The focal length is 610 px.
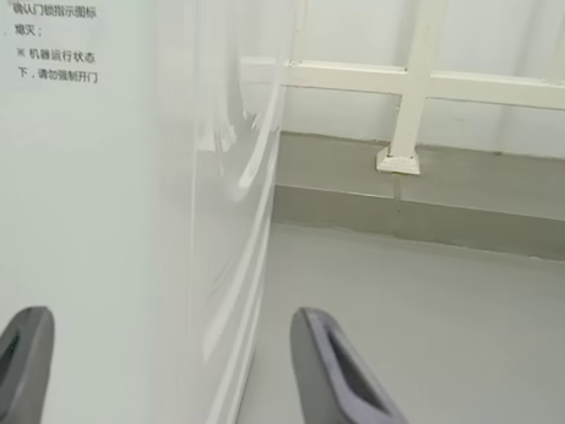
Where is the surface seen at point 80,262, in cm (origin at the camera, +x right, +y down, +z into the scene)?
(-7.5, 1.9, 21.4)

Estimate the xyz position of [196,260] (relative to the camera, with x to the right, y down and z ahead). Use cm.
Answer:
(-4.0, 2.2, 27.4)

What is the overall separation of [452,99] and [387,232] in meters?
0.267

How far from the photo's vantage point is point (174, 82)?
197 millimetres

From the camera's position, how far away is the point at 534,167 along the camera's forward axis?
113.6cm

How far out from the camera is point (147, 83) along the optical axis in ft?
0.594

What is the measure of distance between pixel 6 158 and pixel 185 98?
0.067 metres

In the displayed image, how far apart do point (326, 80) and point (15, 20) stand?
0.824m

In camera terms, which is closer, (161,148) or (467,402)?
(161,148)

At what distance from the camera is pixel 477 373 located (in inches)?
30.38

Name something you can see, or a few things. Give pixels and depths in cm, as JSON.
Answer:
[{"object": "white railing", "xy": [411, 81], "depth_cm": 96.8}]

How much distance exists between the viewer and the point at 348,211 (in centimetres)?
99.4

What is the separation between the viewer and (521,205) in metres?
1.013

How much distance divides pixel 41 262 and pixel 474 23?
91.8 centimetres

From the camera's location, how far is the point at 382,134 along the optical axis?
1.086 meters

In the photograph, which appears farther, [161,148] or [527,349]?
[527,349]

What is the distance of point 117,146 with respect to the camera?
19.0cm

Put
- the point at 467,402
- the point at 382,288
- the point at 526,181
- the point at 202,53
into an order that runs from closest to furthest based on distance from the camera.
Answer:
the point at 202,53, the point at 467,402, the point at 382,288, the point at 526,181
